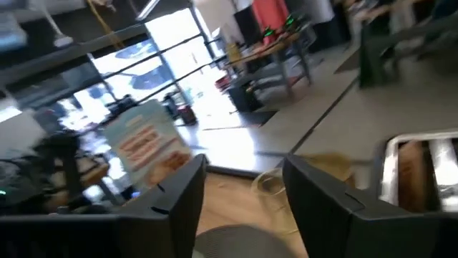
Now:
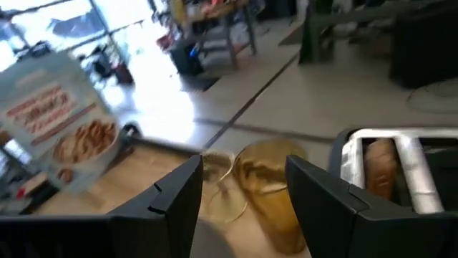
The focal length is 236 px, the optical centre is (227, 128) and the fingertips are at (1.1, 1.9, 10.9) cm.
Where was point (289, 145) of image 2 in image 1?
[339, 164]
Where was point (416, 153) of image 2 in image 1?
[448, 153]
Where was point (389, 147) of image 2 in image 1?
[420, 148]
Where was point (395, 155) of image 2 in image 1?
[427, 155]
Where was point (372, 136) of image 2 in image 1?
[408, 140]
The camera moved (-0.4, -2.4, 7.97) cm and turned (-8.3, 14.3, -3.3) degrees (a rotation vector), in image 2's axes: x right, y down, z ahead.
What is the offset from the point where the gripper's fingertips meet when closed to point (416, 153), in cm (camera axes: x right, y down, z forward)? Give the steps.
Same point in image 1: (448, 153)
Lens distortion: small
Corrected for the turn = (448, 153) rotated by (8.3, -14.3, 3.3) degrees = (355, 126)
Shift in x = 355 - 416 = -61 px
Pixels from centre = 355 - 227 = 128 px
Depth = (focal length * move right - pixels from centre * move ahead) / shift = (236 * (-0.4) - 128 * 7.97) / (-61) = (-94.4 - 1020.16) / (-61) = -1114.56 / (-61) = 18.3 cm
Right of the camera: about 14.9 cm
Down from the camera: about 1.9 cm
From the fingertips = (right, down, depth) - fingertips = (14.9, 1.9, 18.3) - (1.1, 1.9, 10.9) = (13.8, 0.0, 7.4) cm
Would closing now pinch that exact spot? no
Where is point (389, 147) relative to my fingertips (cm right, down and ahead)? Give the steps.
Same point in image 1: (420, 148)
Lens distortion: small
Corrected for the turn = (420, 148) rotated by (8.3, -14.3, 3.3) degrees = (336, 121)
Shift in x = 336 - 389 = -53 px
Pixels from centre = 336 - 227 = 109 px
Depth = (focal length * move right - pixels from centre * move ahead) / shift = (236 * (-0.4) - 109 * 7.97) / (-53) = (-94.4 - 868.73) / (-53) = -963.13 / (-53) = 18.2 cm
Right of the camera: about 12.7 cm
Down from the camera: about 1.4 cm
From the fingertips = (right, down, depth) - fingertips = (12.7, 1.4, 18.2) - (1.1, 1.9, 10.9) = (11.6, -0.5, 7.3) cm
Would closing now pinch that exact spot? no
